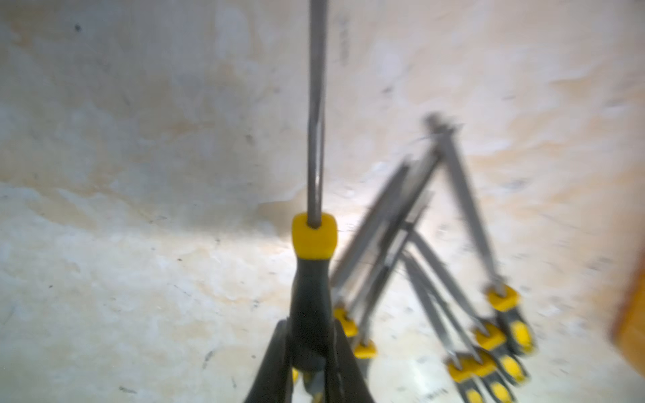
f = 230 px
Between pixel <494, 308> and pixel <103, 377>, how far is it in cm?

27.6

Where along the depth axis is pixel <518, 168>, counting from the camera in cm?

12.1

Please compute the straight-line distance between pixel <506, 105> and pixel <176, 268>. Answer in cm.

18.9

